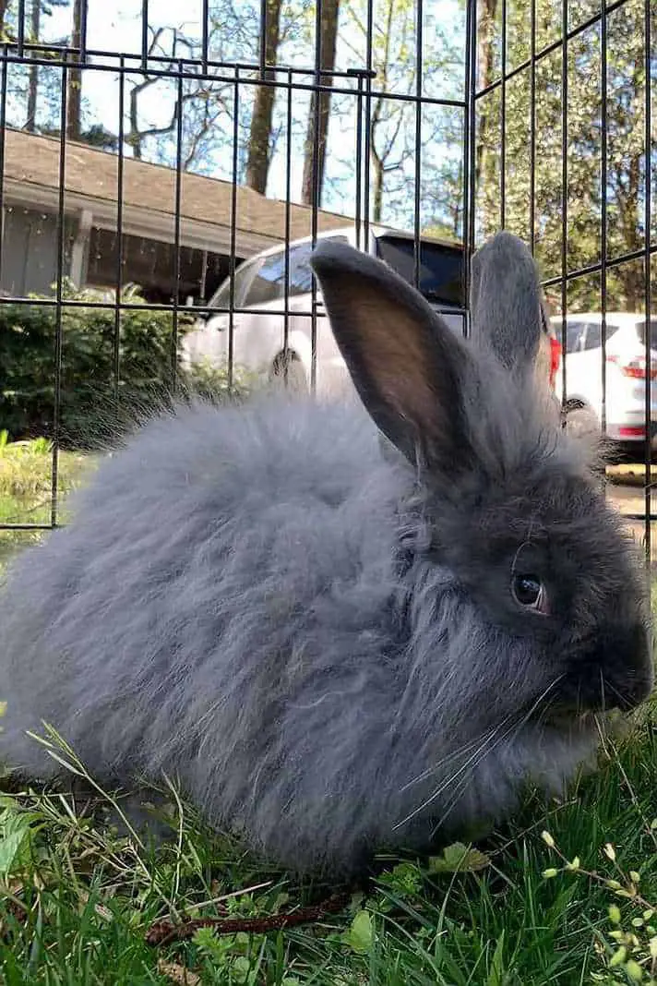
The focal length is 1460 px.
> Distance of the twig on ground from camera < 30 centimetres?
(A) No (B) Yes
A
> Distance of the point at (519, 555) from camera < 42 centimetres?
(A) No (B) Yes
A
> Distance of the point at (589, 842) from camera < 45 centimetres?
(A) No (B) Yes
A
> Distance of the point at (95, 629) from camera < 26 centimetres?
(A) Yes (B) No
B
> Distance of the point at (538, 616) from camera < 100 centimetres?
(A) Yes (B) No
A
